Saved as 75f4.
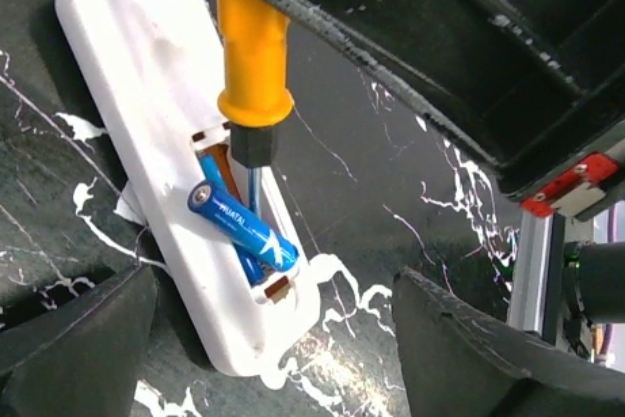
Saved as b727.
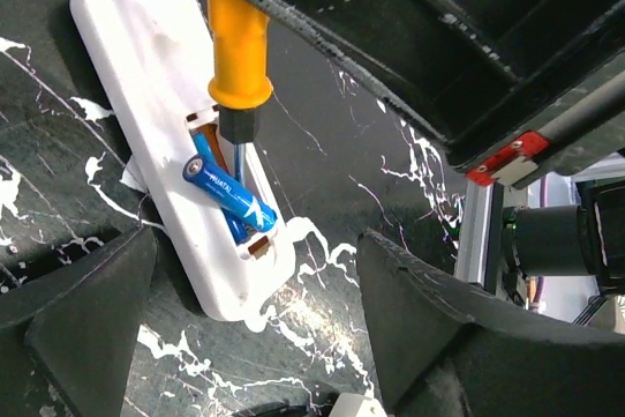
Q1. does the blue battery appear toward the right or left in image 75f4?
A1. left

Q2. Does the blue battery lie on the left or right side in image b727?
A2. left

